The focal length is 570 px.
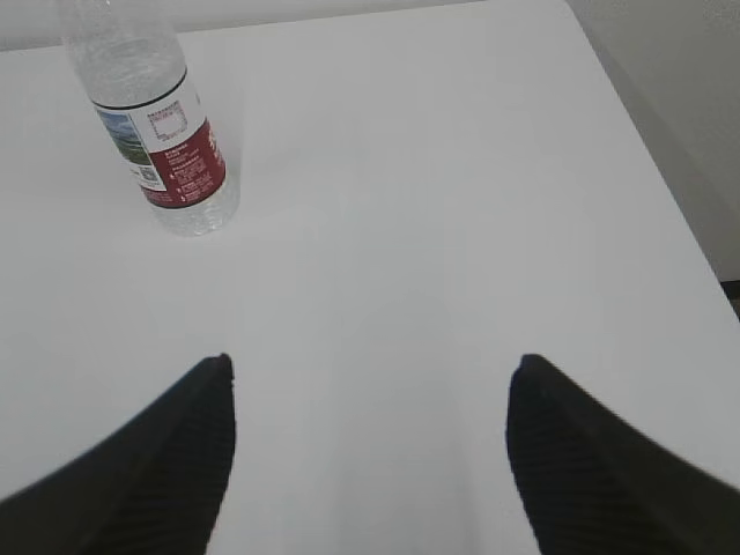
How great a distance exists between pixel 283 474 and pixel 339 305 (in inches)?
4.58

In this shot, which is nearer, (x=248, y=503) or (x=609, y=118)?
(x=248, y=503)

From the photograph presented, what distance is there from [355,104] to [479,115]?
0.373 ft

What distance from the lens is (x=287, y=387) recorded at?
1.173ft

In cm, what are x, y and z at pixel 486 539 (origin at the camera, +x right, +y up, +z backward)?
(5.9, -14.8, -29.8)

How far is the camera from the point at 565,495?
3.56 inches

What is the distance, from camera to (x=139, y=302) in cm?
40.6

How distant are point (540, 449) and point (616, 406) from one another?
271mm

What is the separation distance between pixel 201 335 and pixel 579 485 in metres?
0.33

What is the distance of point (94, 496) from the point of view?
71 millimetres

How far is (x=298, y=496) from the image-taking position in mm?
316

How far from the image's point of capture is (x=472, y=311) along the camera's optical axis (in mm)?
384

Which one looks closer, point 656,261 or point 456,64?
point 656,261

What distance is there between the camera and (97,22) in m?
0.32

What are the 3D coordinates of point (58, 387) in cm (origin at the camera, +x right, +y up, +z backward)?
(-20.2, -8.4, -36.8)

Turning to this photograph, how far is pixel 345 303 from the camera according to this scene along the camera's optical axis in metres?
0.39

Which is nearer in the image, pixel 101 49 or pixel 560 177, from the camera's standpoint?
pixel 101 49

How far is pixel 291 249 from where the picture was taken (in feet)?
1.40

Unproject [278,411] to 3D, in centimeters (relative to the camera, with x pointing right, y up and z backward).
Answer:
(-5.8, -9.5, -34.9)

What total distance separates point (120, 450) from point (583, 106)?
1.660 feet

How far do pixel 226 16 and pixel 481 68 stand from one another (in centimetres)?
29.1
